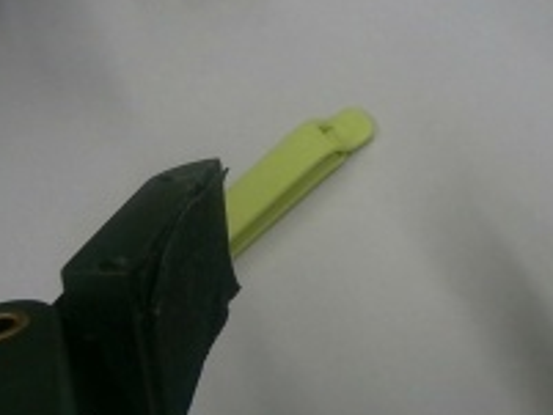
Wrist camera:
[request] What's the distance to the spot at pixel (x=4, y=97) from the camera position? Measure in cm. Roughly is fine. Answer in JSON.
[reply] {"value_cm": 24}
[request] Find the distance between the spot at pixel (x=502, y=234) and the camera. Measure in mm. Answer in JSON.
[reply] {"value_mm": 146}
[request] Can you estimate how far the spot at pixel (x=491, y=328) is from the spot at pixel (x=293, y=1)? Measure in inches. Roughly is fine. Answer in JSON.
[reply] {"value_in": 5}
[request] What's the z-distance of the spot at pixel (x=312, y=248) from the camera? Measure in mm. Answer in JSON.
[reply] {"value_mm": 166}
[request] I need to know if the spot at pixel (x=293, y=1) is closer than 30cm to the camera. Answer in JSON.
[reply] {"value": true}
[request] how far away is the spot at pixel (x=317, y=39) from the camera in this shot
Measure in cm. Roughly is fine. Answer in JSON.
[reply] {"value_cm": 20}
